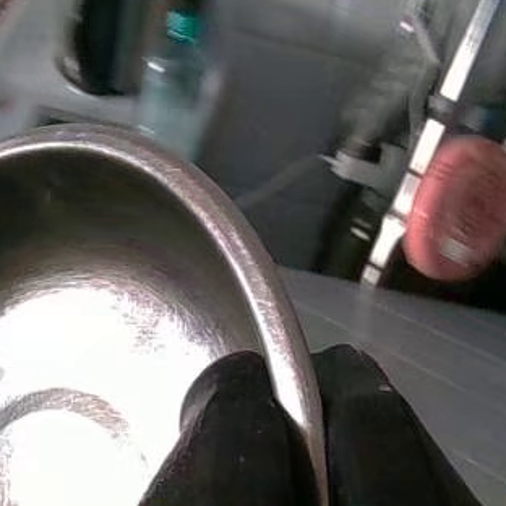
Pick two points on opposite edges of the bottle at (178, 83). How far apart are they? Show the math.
Physical size ≈ 6.2 cm
Edge pixels: (142, 82), (202, 84)
Size in pixels = sqrt((202 - 142)^2 + (84 - 82)^2) = 60 px
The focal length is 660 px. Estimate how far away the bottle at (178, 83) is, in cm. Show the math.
Depth = focal length * physical size / size in pixels = 660 * 6.2 / 60 = 68.2 cm
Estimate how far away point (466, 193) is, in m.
0.68
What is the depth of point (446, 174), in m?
0.67
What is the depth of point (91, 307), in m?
0.15
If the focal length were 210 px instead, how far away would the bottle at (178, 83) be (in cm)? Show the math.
Depth = focal length * physical size / size in pixels = 210 * 6.2 / 60 = 21.7 cm
